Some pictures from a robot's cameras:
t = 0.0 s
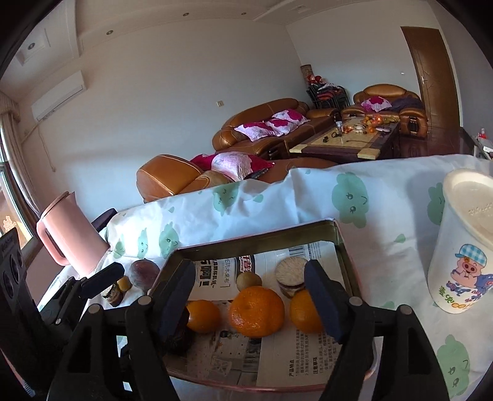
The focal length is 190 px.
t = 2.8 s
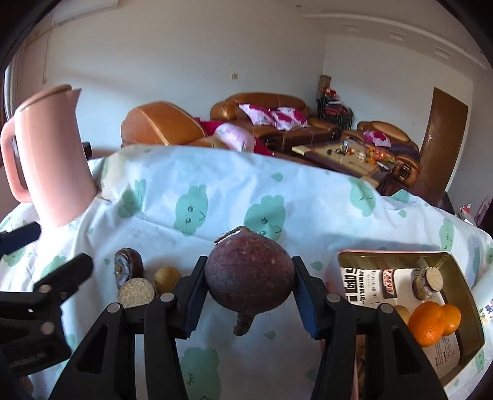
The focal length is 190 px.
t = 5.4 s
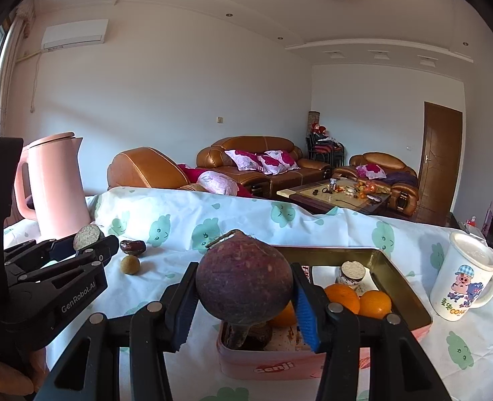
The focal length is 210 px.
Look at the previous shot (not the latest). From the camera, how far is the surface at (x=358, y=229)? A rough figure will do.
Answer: 0.19 metres
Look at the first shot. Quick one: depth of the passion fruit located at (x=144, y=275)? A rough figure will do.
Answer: 0.22 metres
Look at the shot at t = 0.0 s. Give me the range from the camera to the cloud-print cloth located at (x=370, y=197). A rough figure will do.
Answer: 0.18 metres
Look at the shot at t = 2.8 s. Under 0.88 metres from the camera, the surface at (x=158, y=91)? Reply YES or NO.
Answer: NO
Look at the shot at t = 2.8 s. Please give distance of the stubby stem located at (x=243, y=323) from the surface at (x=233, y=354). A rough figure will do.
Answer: 0.04 metres
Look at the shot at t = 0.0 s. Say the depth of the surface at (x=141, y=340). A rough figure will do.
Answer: 0.05 metres
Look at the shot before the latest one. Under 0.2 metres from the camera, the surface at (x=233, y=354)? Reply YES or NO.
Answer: YES
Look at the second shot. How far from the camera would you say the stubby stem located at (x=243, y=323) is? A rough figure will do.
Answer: 0.10 metres
